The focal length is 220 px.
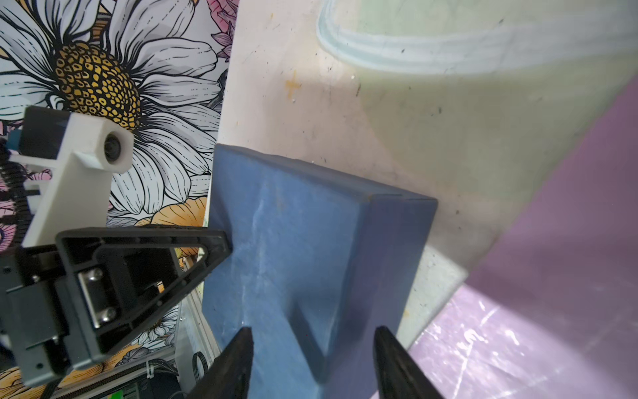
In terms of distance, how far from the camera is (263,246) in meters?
0.11

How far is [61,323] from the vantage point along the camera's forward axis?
0.368 feet

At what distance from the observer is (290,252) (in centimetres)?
9.5

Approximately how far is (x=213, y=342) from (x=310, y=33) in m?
0.43

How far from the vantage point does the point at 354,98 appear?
161 mm

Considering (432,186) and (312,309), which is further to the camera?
(432,186)

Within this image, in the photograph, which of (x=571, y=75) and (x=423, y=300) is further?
(x=423, y=300)

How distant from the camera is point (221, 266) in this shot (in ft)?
0.50

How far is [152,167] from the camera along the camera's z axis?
36.1 cm

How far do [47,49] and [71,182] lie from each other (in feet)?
0.76

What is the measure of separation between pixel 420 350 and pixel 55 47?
17.53 inches

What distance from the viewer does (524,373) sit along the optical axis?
0.331ft

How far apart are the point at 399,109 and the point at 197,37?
33.3 cm

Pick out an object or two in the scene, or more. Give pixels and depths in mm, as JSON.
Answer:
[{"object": "box", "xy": [303, 241], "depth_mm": 89}, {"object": "paper", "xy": [552, 276], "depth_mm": 94}]

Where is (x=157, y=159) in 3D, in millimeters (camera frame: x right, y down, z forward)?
(-251, -79, 360)

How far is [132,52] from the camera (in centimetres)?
28.7

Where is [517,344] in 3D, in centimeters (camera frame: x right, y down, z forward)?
(9.4, 5.7, 10.2)

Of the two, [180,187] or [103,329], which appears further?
[180,187]
